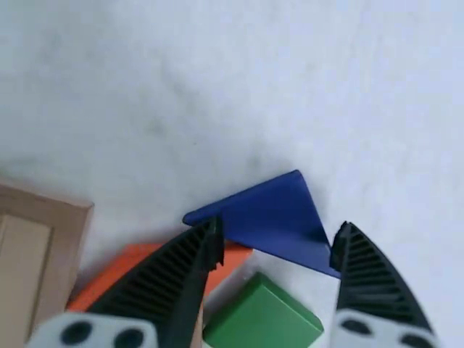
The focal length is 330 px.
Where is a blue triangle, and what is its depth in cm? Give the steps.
Pixel: (270, 216)
Opposite edges: (260, 251), (288, 173)
Size in the image = sqrt((288 - 260)^2 + (251 - 173)^2) = 83 px
True size ≈ 3.2 cm
Distance from the camera = focal length * true size / size in the image = 330 * 3.2 / 83 = 12.7 cm
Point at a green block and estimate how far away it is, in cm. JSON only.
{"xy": [262, 318], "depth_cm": 14.1}
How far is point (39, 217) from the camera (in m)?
0.120
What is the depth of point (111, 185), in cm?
12.6
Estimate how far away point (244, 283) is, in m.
0.141
